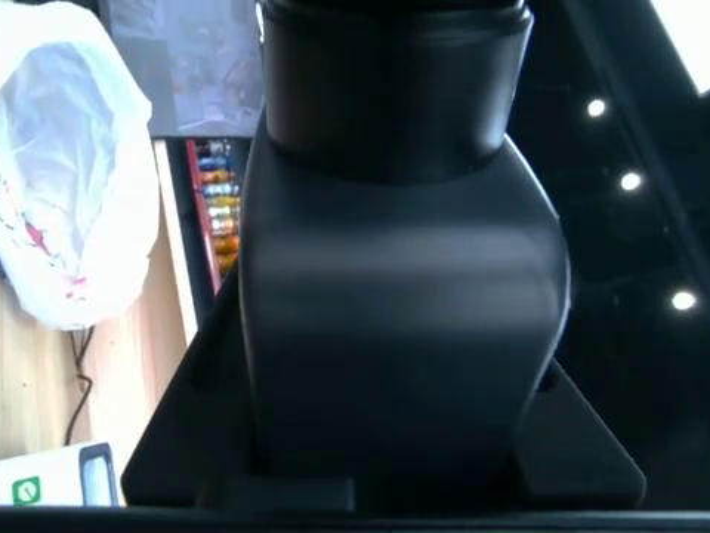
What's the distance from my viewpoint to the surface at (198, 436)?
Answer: Somewhere near 3 inches.
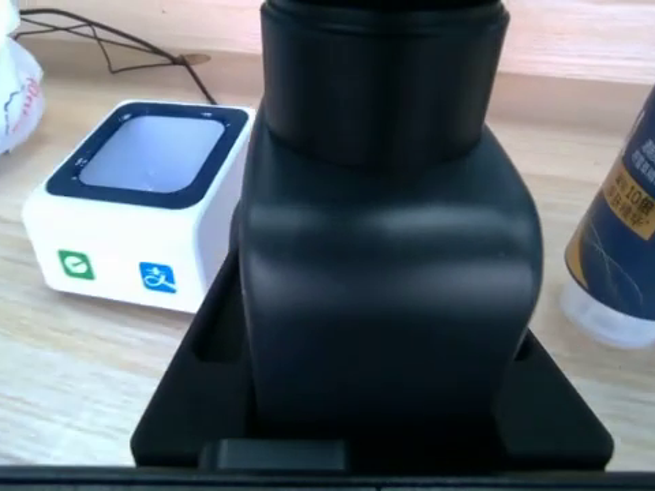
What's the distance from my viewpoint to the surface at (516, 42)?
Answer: Somewhere near 18 inches.
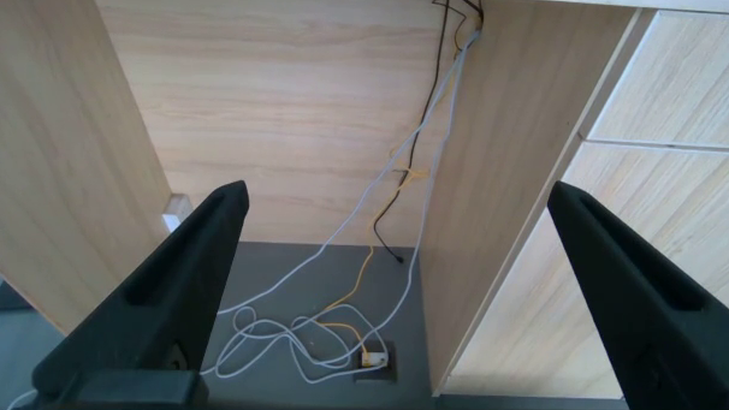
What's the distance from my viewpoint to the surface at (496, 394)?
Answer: Somewhere near 35 inches.
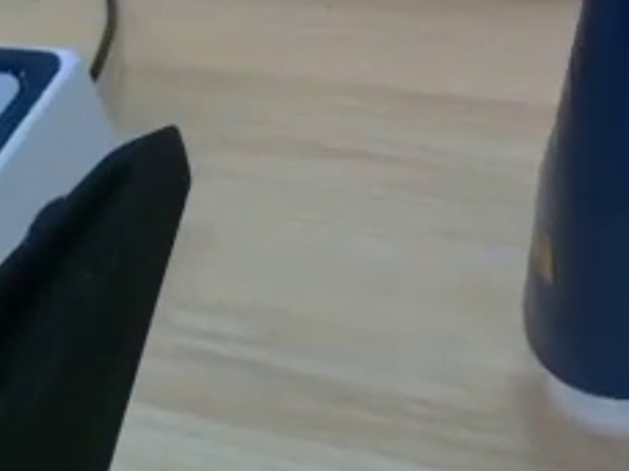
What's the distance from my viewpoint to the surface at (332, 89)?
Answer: Somewhere near 16 inches.
